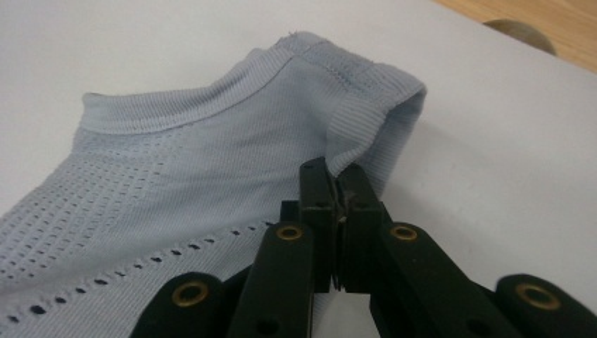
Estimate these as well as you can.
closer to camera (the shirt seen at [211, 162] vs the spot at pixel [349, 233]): the spot at pixel [349, 233]
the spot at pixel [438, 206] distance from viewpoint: 0.130 m
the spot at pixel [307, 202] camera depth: 0.080 m
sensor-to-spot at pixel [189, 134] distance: 0.122 m
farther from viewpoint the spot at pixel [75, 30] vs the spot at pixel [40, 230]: the spot at pixel [75, 30]
